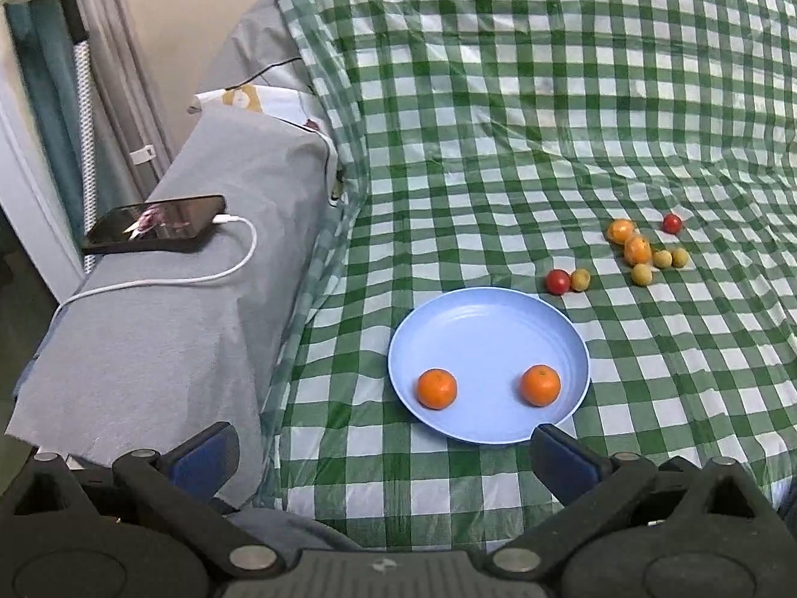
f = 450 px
Query: I'm trying to figure out the layout here. Is the phone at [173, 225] on the left or the right of the checked cloth at [515, 91] in the photo?
Result: Left.
Query: Compared with the phone, is the blue plate at [481, 333] further right or left in the photo?
Result: Right.
Query: Would the blue plate at [481, 333] be too wide for fingers opened to 30 cm? True or false?
Result: False.
Query: is the blue plate at [481, 333] down or up from the phone in the frame
Result: Down.
Query: If someone dragged the checked cloth at [515, 91] to the phone, would that drag bring the object closer to the camera or farther from it?
Result: Closer.
Query: To reach the phone, which vertical direction in the picture must the checked cloth at [515, 91] travel?
Result: Down.
